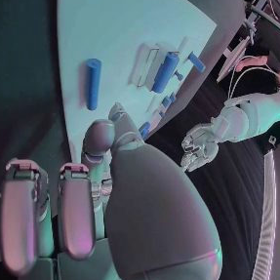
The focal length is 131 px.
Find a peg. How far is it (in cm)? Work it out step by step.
Pixel: (93, 84)
Endpoints: (93, 59), (93, 109)
Apparent size = 109 − 59 = 50 px
Actual size ≈ 4.6 cm
Distance from the camera = focal length × actual size / apparent size = 131 × 4.6 / 50 = 12.1 cm
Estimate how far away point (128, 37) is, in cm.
12.3
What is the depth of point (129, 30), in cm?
11.6
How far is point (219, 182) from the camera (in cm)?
112.7
